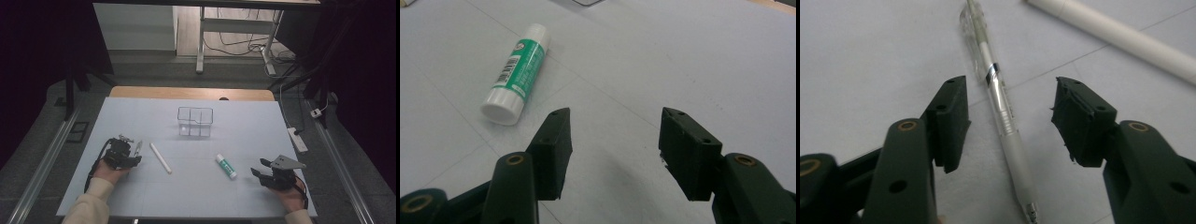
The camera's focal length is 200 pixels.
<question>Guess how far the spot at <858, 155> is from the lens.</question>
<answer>about 11.6 cm</answer>
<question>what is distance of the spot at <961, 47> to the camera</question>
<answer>about 12.9 cm</answer>
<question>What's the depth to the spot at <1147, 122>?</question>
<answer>about 12.4 cm</answer>
